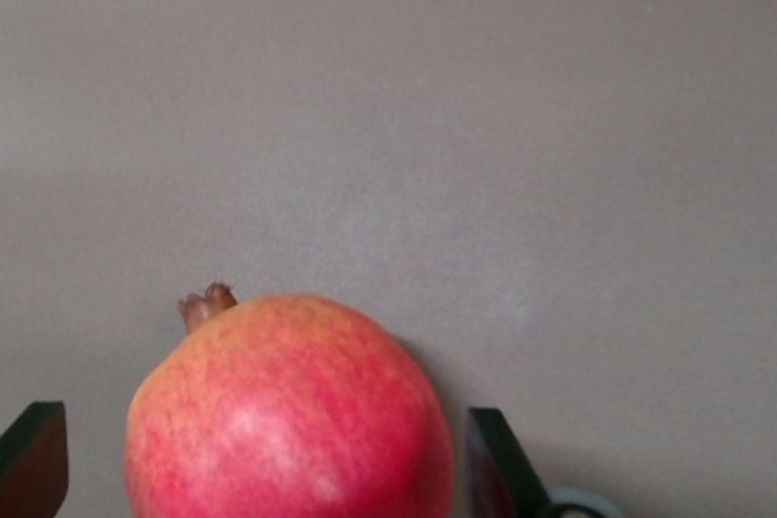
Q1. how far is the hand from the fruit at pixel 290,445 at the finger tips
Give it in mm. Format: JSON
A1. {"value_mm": 27}

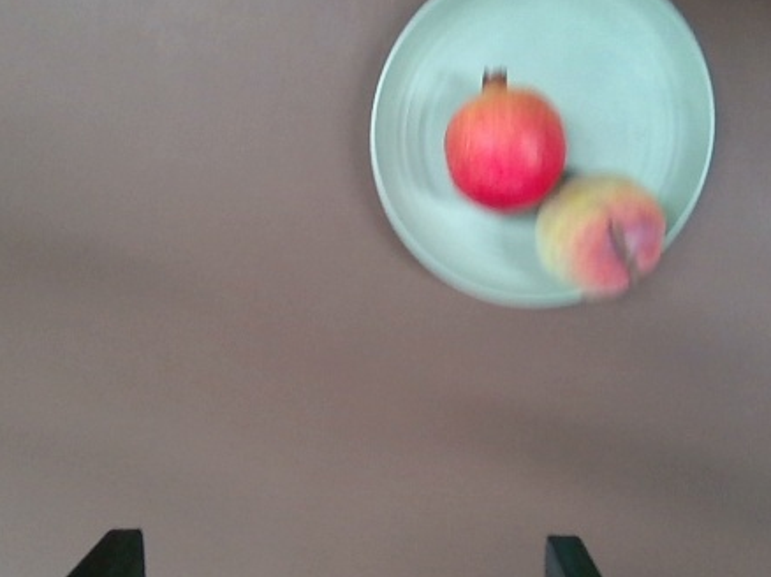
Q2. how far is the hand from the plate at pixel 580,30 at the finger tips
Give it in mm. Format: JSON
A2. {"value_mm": 397}

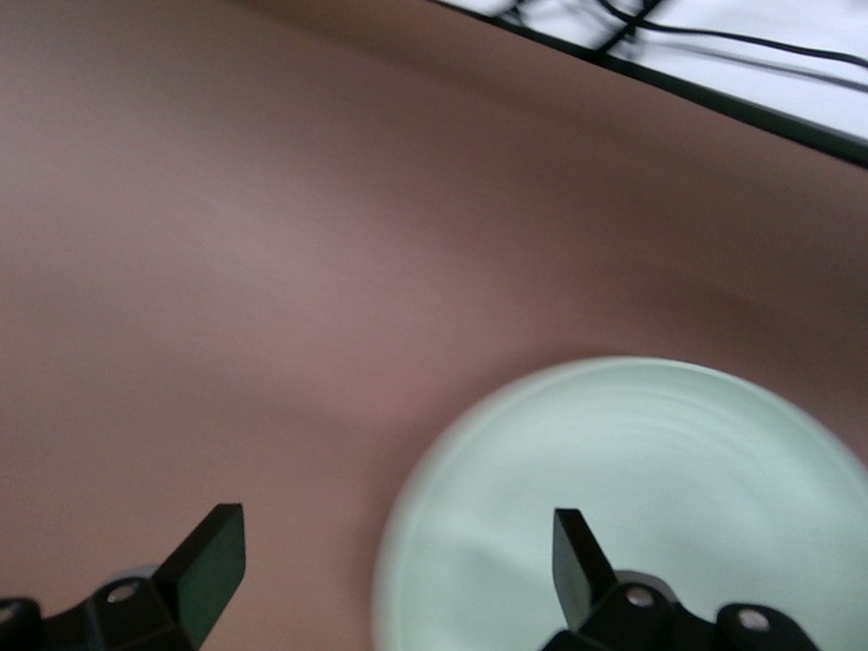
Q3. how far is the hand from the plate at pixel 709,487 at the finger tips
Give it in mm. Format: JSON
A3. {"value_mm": 162}

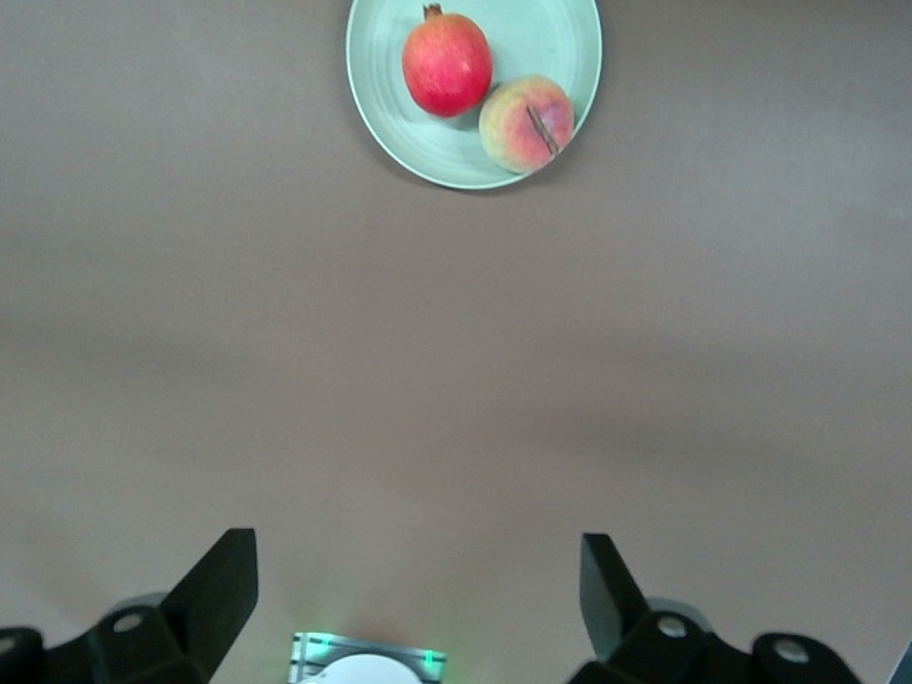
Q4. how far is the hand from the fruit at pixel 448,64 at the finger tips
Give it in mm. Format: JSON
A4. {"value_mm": 401}

